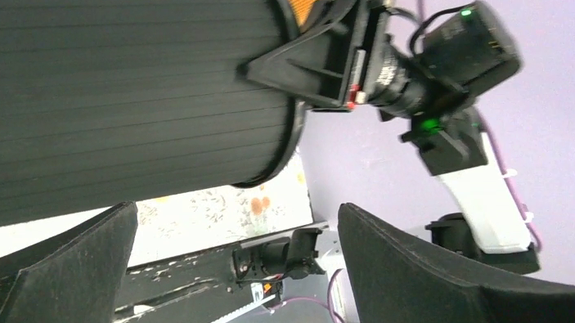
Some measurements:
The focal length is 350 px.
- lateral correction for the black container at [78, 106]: Left 10.2 centimeters.
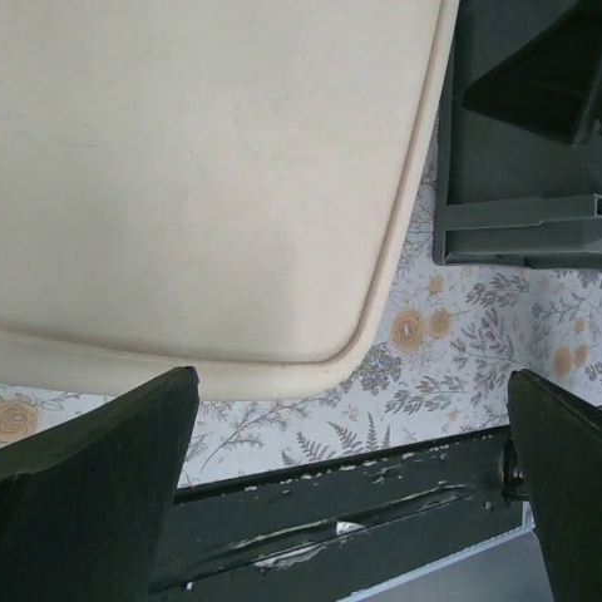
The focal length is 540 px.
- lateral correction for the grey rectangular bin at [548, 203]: Right 14.8 centimeters.
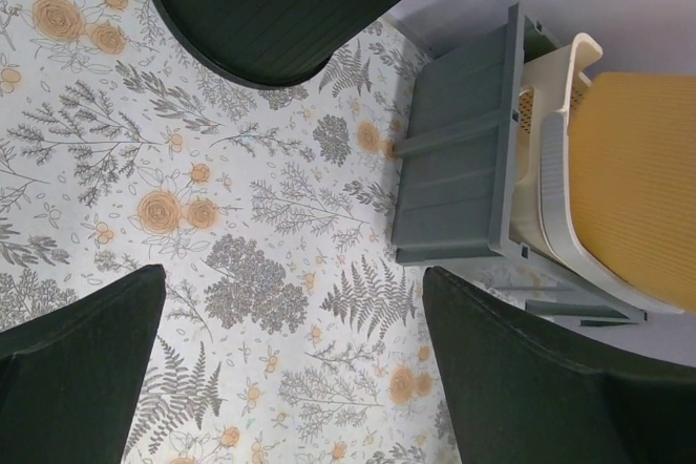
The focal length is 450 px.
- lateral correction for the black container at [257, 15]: Left 3.5 centimeters.
